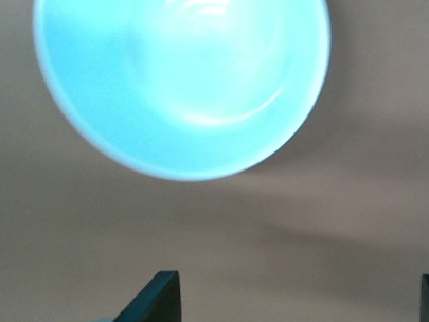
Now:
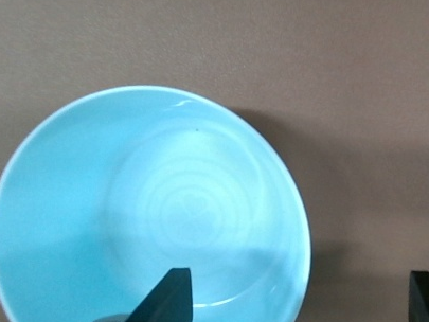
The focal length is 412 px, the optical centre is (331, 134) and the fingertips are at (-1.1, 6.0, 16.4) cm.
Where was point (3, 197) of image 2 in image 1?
out of view
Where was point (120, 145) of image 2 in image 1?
out of view
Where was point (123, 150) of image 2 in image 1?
out of view
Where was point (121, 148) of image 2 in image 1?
out of view
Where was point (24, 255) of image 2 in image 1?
[66, 29]
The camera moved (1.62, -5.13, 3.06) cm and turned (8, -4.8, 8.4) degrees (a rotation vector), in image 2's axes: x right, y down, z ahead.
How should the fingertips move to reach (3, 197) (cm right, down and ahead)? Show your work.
Same point in image 1: out of view, so can't triangulate
Depth ≈ 14.6 cm
Right of the camera ≈ -11.8 cm
Down from the camera ≈ 2.3 cm
Offset = (right, down, depth) - fingertips = (-11.8, 2.3, 14.6) - (-1.1, 6.0, 16.4) = (-10.7, -3.7, -1.8) cm
Between the fingers? no
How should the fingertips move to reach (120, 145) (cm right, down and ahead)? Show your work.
Same point in image 1: out of view, so can't triangulate
Depth ≈ 17.6 cm
Right of the camera = (x - centre x) * depth / focal length = (120 - 331) * 17.6 / 412 = -9.0 cm
Down from the camera = (y - centre y) * depth / focal length = (145 - 134) * 17.6 / 412 = 0.5 cm
Offset = (right, down, depth) - fingertips = (-9.0, 0.5, 17.6) - (-1.1, 6.0, 16.4) = (-7.9, -5.5, 1.2) cm
Between the fingers? no
